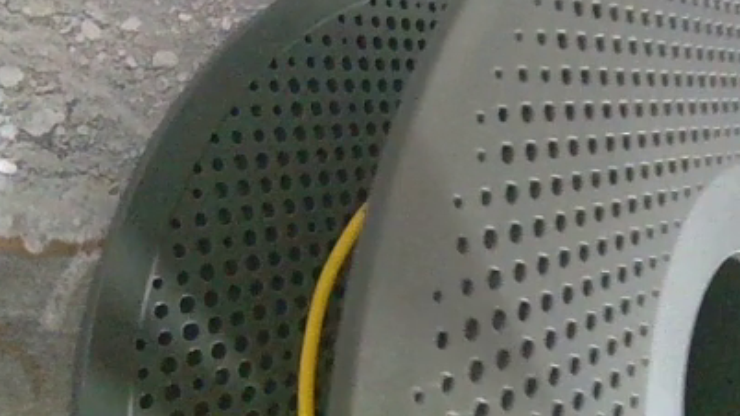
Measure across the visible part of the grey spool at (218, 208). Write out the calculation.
True size ≈ 3.9 cm
Opposite edges: (133, 177), (329, 249)
Size in pixels = sqrt((329 - 133)^2 + (249 - 177)^2) = 209 px
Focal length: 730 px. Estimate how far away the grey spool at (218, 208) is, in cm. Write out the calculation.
Distance from the camera = focal length * true size / size in pixels = 730 * 3.9 / 209 = 13.6 cm
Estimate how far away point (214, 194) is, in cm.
12.6
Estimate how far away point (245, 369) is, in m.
0.13
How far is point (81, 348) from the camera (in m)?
0.11
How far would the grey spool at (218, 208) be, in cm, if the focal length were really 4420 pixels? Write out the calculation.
Distance from the camera = focal length * true size / size in pixels = 4420 * 3.9 / 209 = 82.5 cm
